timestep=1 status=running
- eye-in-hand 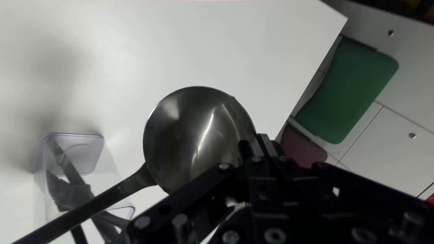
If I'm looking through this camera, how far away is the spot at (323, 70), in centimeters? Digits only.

133

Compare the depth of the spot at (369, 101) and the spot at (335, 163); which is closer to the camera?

spot at (369, 101)

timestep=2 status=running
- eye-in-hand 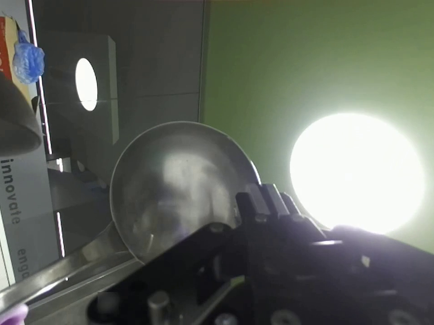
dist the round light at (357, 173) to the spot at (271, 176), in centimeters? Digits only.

78

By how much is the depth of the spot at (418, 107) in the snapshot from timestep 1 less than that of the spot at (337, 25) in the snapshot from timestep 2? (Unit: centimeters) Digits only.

66

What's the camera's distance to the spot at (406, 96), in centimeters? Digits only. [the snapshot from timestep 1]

115

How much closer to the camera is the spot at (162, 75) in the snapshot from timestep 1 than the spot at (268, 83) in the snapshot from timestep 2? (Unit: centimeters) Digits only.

178

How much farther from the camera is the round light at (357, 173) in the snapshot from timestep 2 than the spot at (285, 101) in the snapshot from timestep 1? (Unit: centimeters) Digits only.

86

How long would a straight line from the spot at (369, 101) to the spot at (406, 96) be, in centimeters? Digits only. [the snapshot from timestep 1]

24

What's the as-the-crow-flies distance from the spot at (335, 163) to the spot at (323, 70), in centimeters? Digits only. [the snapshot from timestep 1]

58

